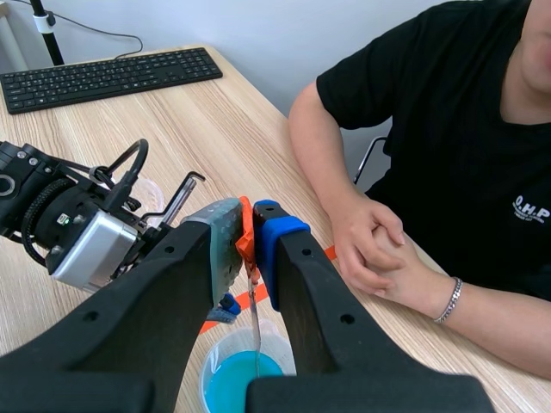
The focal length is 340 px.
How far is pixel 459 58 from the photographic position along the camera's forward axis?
1.596ft

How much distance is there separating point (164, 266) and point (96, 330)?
2.2 centimetres

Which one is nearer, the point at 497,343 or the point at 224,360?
the point at 224,360

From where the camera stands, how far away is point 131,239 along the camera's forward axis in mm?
198

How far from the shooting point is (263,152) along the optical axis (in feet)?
2.051

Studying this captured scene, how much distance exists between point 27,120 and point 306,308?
71.4 centimetres

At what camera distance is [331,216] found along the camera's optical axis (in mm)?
508

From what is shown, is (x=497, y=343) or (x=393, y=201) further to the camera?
(x=393, y=201)

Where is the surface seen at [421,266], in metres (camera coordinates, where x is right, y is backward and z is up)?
(0.184, -0.438, -0.080)

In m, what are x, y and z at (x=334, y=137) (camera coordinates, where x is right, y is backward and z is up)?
(0.093, -0.584, 0.117)

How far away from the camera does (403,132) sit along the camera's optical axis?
0.585 metres

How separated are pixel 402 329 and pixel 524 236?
0.257 meters

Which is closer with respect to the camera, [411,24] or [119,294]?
[119,294]

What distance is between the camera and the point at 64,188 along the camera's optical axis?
0.263m

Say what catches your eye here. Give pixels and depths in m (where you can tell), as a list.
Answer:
- orange tag [245,242]
- sheet [255,328]
- blue liquid [237,379]: 0.355 m

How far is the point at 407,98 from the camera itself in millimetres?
550

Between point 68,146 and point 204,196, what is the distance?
0.256 meters

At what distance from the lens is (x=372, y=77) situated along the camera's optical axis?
56.4 centimetres
